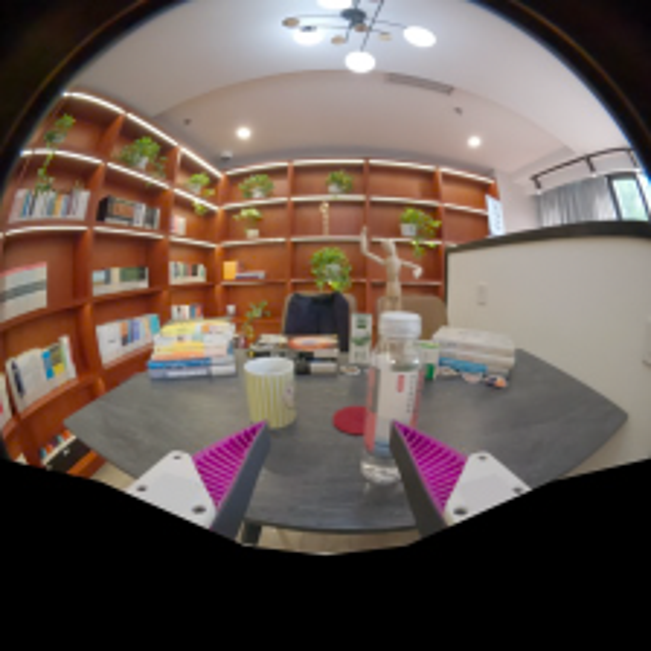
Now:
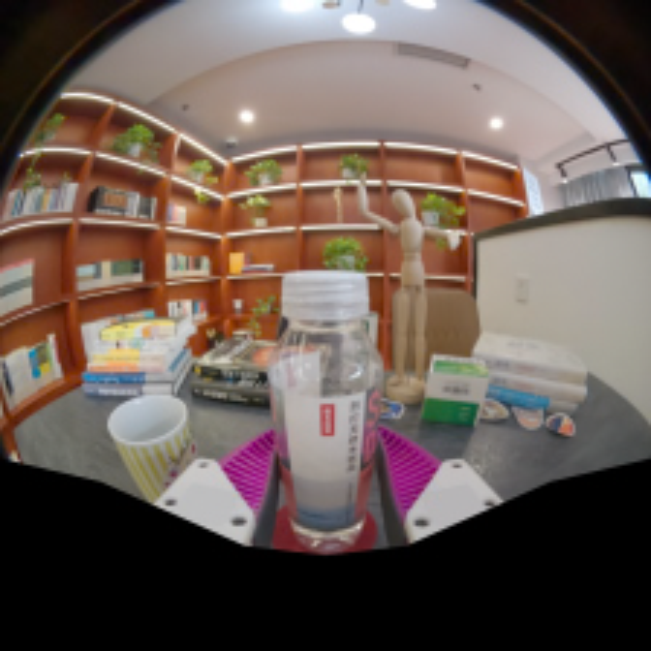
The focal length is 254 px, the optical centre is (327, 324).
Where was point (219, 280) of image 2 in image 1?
[214, 286]
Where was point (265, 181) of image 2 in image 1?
[258, 195]
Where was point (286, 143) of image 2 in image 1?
[277, 159]
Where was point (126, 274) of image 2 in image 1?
[133, 280]
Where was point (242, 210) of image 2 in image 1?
[236, 221]
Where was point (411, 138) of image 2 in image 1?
[393, 155]
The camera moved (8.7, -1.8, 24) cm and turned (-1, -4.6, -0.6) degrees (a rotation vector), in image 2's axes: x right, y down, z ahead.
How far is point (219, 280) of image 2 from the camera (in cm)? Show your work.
Match in image 1: (214, 286)
Lens distortion: too large to triangulate
Estimated depth ≈ 255.8 cm
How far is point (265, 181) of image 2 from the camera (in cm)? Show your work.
Match in image 1: (258, 195)
Lens distortion: too large to triangulate
Estimated depth ≈ 216.1 cm
